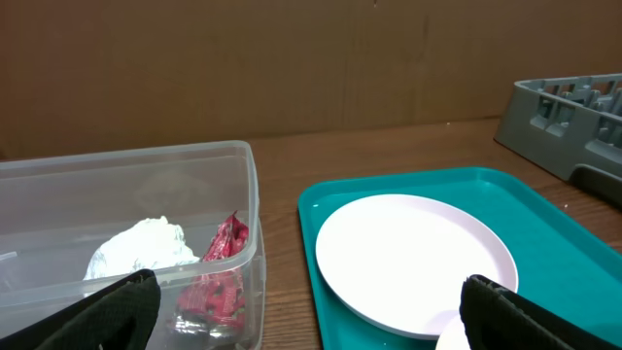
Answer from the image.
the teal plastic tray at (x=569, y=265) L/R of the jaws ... Right
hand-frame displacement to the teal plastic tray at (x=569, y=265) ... Right: 0.257 m, down: 0.145 m, forward: 0.170 m
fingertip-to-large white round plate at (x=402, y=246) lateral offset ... Right: 0.097 m
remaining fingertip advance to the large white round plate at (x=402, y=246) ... 0.199 m
